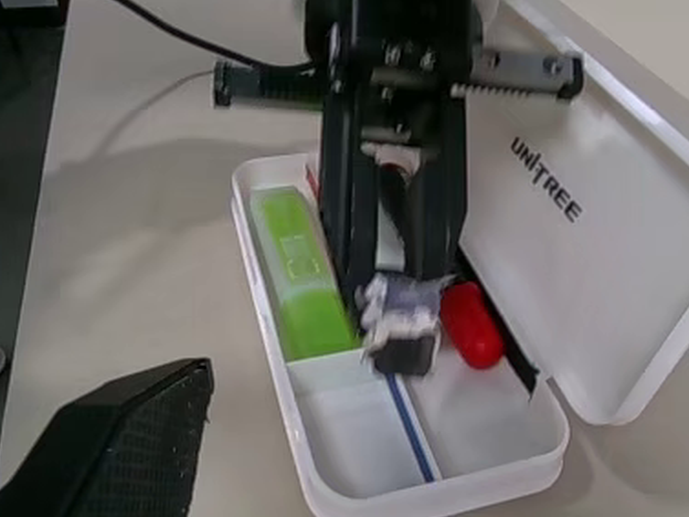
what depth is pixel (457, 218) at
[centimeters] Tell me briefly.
The depth of pixel (457, 218) is 18.1 centimeters.
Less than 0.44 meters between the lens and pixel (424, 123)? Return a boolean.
True
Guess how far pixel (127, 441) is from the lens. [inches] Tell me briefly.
Looking through the camera, pixel (127, 441) is about 2.8 inches away.
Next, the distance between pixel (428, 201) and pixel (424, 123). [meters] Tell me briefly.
Going straight from pixel (428, 201) to pixel (424, 123) covers 0.020 meters.
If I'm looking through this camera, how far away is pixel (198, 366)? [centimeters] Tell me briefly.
Measured from the camera, pixel (198, 366) is 9.5 centimeters away.
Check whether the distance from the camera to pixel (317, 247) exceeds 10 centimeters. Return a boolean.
True
